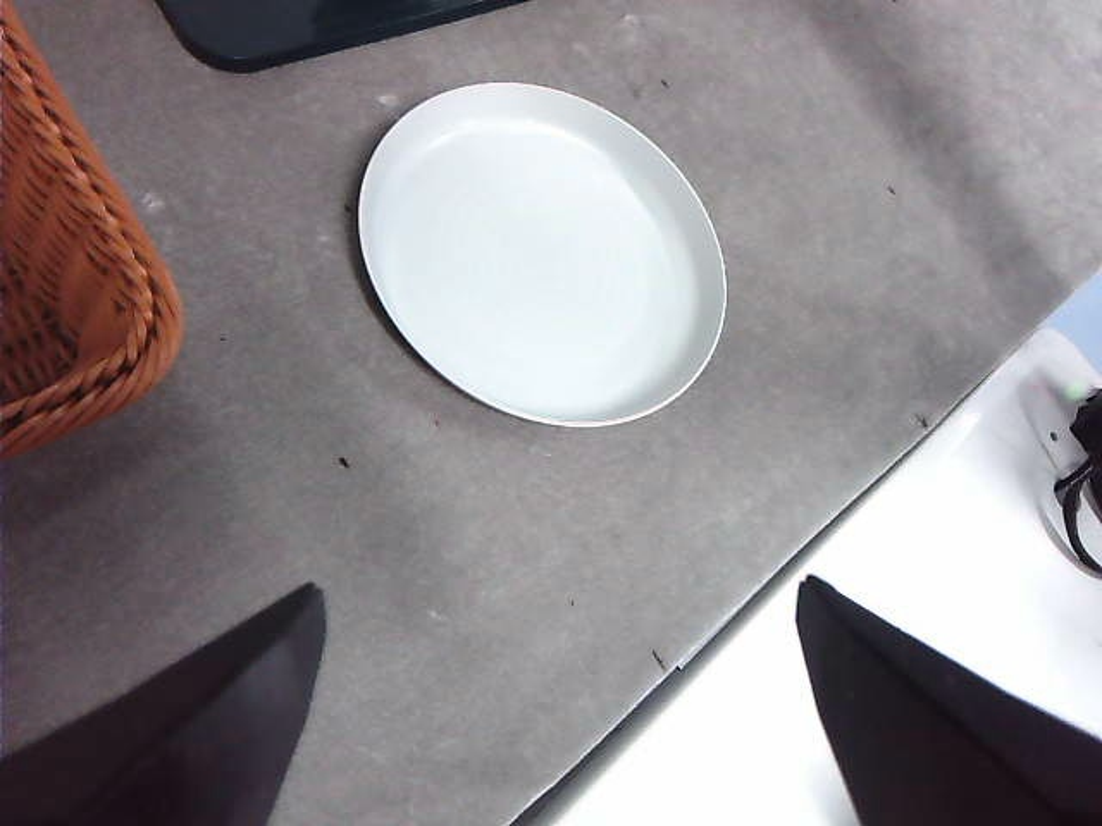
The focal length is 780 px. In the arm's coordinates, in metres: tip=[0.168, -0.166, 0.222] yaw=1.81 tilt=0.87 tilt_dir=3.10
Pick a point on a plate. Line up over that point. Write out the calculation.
Plate: at (544, 258)
Going straight down, the gripper lands at: (397, 721)
Offset right in the image ≈ 0.051 m
Offset up in the image ≈ 0.216 m
Image right, in the arm's axes = (cos(yaw), sin(yaw)) = (cos(1.81), sin(1.81)) = (-0.237, 0.972)
Image up, in the arm's axes = (-sin(yaw), cos(yaw)) = (-0.972, -0.237)
Move = offset right * image right + offset up * image up = 0.051 * (-0.237, 0.972) + 0.216 * (-0.972, -0.237) = (-0.222, -0.002) m
Target = tip + move = (0.168, -0.166) + (-0.222, -0.002) = (-0.054, -0.168) m
Length of the move = sqrt((-0.222)^2 + (-0.002)^2) = 0.222 m
Lined up already (within 0.02 m)? 0.222 >= 0.02, so no
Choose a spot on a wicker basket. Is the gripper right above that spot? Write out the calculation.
Wicker basket: at (90, 302)
Going straight down, the gripper lands at: (397, 721)
Offset right in the image ≈ -0.125 m
Offset up in the image ≈ 0.129 m
Image right, in the arm's axes = (cos(yaw), sin(yaw)) = (cos(1.81), sin(1.81)) = (-0.237, 0.972)
Image up, in the arm's axes = (-sin(yaw), cos(yaw)) = (-0.972, -0.237)
Move = offset right * image right + offset up * image up = -0.125 * (-0.237, 0.972) + 0.129 * (-0.972, -0.237) = (-0.096, -0.152) m
Target = tip + move = (0.168, -0.166) + (-0.096, -0.152) = (0.072, -0.318) m
Length of the move = sqrt((-0.096)^2 + (-0.152)^2) = 0.180 m
Lined up (within 0.02 m)? 0.180 >= 0.02, so no
